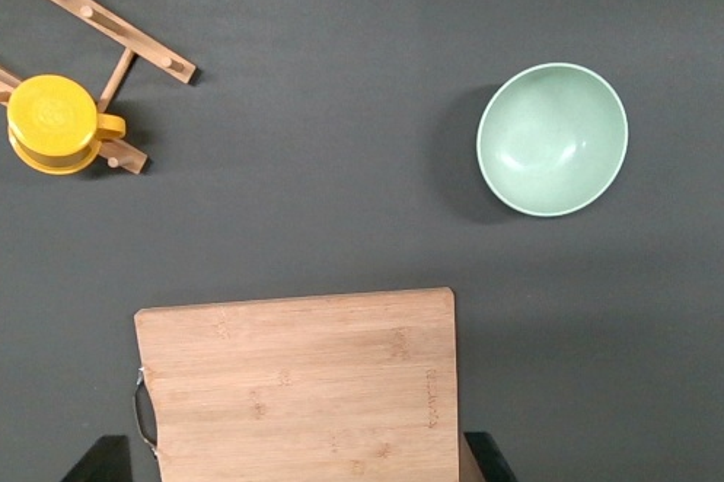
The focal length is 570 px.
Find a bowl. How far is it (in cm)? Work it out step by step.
Pixel: (554, 125)
Opposite edges: (552, 63), (552, 216)
Span in pixels = 216 − 63 = 153 px
Physical span ≈ 13.7 cm
Distance = focal length × physical span / span in pixels = 570 × 13.7 / 153 = 51.0 cm
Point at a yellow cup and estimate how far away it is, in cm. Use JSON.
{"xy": [58, 130], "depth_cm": 45.4}
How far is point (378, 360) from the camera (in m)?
0.591
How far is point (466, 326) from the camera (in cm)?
59.7
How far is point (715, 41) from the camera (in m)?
0.532
